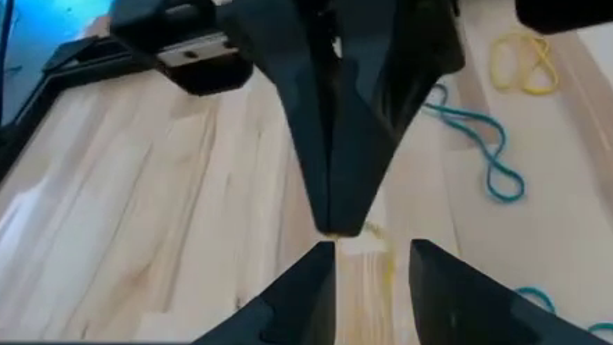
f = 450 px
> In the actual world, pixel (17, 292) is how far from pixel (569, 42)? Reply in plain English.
Just about 50.3cm.
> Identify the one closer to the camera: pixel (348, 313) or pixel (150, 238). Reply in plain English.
Pretty sure it's pixel (348, 313).
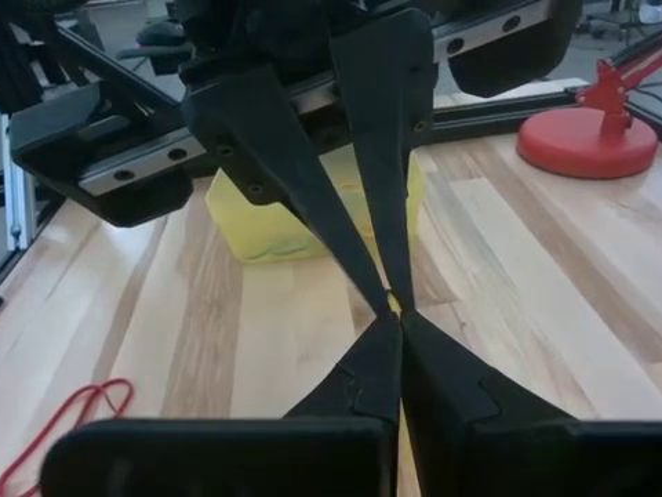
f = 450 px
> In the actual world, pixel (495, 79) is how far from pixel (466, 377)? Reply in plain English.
Just about 13.9cm.
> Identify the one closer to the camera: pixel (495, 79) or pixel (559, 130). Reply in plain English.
Pretty sure it's pixel (495, 79).
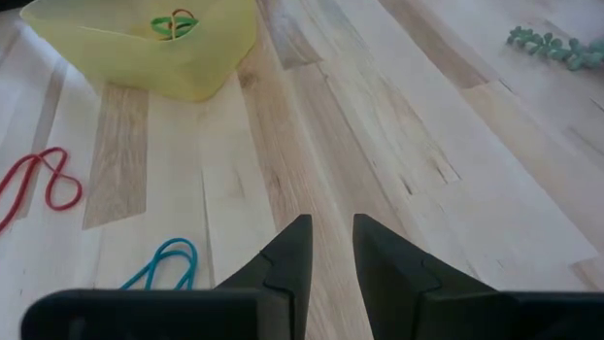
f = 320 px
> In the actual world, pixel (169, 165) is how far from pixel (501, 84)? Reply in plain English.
Just about 28.2cm.
